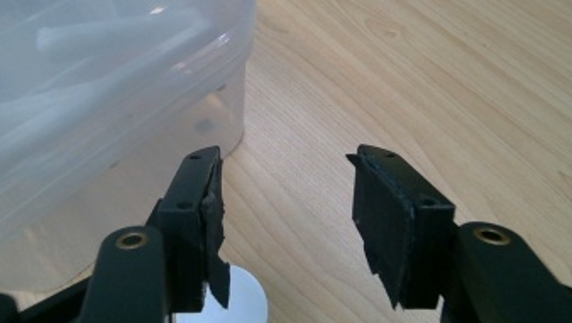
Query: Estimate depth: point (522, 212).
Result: 25.2 centimeters.
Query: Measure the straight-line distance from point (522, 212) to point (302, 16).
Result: 21.5 centimeters.
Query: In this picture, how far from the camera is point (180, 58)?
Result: 13.8 centimeters.
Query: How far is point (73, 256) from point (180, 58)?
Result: 13.1 centimeters.
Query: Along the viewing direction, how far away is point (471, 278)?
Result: 6.3 centimeters.
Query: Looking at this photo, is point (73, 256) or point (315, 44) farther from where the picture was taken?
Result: Point (315, 44).
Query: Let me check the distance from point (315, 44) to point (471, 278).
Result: 25.6 centimeters.
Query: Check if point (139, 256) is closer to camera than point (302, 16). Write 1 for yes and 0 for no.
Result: 1
